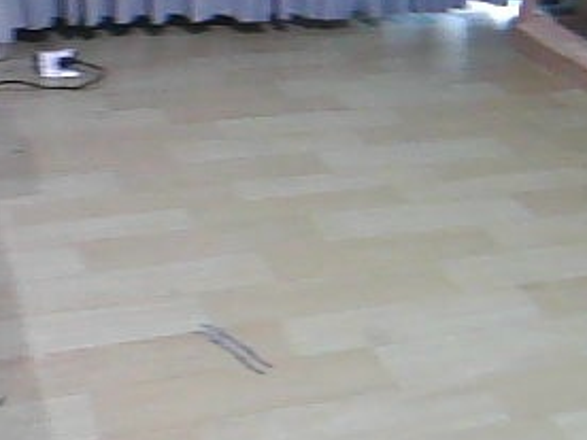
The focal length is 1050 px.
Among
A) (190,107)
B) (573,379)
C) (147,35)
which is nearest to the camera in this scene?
(573,379)

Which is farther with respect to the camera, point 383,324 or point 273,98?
point 273,98

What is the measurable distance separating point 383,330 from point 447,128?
1.00 metres

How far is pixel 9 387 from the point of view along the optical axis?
1666 mm

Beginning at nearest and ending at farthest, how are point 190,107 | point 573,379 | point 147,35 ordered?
point 573,379 → point 190,107 → point 147,35

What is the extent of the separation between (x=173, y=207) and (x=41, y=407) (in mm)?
730

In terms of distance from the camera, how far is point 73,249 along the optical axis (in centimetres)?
207.9

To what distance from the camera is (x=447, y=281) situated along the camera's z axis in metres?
2.04

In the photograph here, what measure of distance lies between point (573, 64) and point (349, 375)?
1.69 meters

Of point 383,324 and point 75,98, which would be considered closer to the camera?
point 383,324

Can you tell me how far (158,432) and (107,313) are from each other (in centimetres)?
35.8

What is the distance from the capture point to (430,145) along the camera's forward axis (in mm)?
2653

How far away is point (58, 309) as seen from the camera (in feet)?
6.17

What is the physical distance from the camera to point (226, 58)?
10.421ft

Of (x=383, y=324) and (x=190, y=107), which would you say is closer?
(x=383, y=324)

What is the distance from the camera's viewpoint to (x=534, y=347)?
1.85m

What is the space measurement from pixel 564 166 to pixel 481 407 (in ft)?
3.44

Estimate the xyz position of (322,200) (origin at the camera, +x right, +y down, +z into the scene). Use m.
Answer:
(0.064, -0.041, 2.338)

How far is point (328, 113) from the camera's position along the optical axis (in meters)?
2.80

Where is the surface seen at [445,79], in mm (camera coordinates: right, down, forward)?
(444, -408, 3097)

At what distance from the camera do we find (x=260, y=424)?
161.3cm

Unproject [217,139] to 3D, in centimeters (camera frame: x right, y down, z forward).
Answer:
(-18.5, -19.8, 261.2)

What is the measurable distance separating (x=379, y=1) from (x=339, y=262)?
1.63 meters
